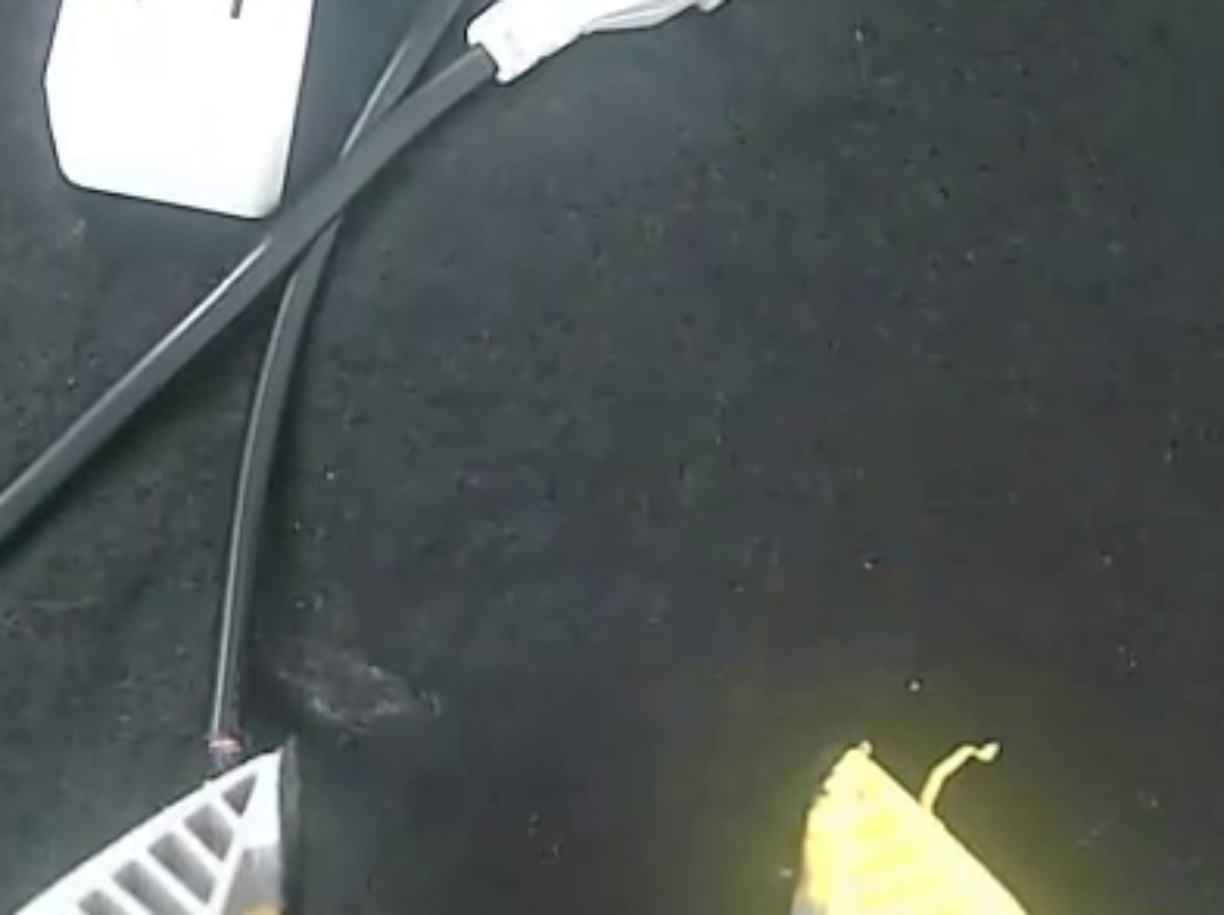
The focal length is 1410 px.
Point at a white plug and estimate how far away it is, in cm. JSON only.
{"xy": [188, 10], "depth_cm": 17.0}
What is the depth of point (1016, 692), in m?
0.19
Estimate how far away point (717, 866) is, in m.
0.18
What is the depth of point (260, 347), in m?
0.19
